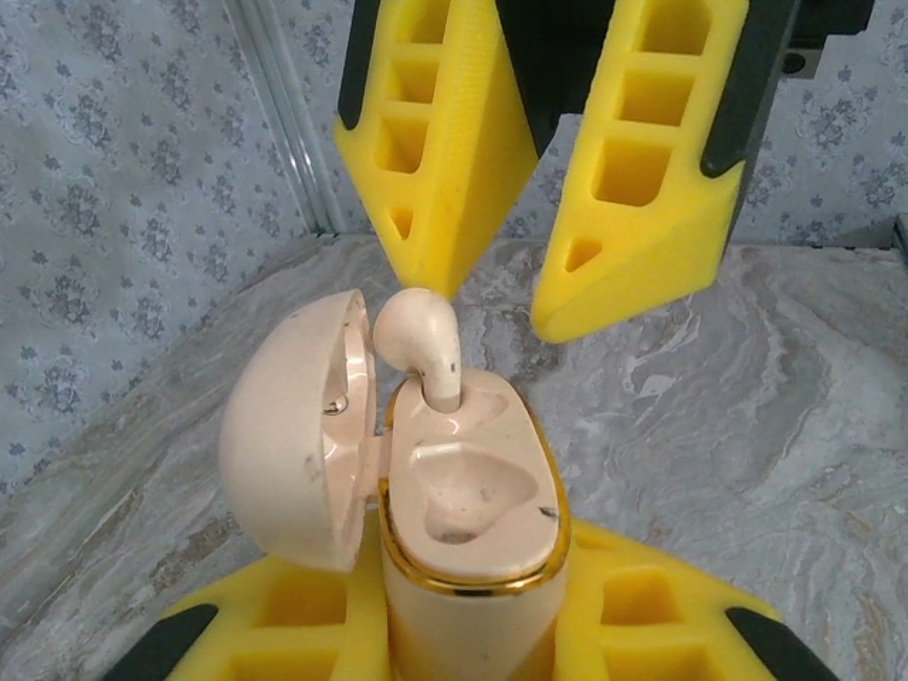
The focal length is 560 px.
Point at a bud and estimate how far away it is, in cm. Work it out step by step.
Position in the image: (414, 335)
Opposite edges: (375, 350), (460, 350)
Size in the image = 460 - 375 = 85 px
Physical size ≈ 1.3 cm
Distance from the camera = focal length · physical size / size in the image = 560 · 1.3 / 85 = 8.6 cm
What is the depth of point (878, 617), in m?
0.29
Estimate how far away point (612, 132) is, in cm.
7.9
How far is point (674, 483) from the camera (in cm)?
37.5
